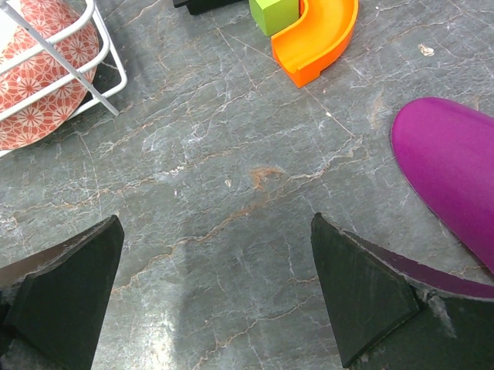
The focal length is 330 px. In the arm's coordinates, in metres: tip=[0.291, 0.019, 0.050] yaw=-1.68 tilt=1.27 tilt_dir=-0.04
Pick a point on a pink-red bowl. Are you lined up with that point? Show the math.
Pink-red bowl: at (9, 85)
Going straight down, the gripper lands at: (232, 242)
Gap right in the image ≈ -0.115 m
Gap up in the image ≈ 0.081 m
Image right, in the arm's axes = (cos(yaw), sin(yaw)) = (cos(-1.68), sin(-1.68)) = (-0.109, -0.994)
Image up, in the arm's axes = (-sin(yaw), cos(yaw)) = (0.994, -0.109)
Move = gap right × image right + gap up × image up = -0.115 × (-0.109, -0.994) + 0.081 × (0.994, -0.109) = (0.093, 0.105) m
New position = tip + move = (0.291, 0.019) + (0.093, 0.105) = (0.384, 0.124) m
Distance to move = √(0.093² + 0.105²) = 0.140 m
Lined up (within 0.02 m)? 0.140 ≥ 0.02, so no
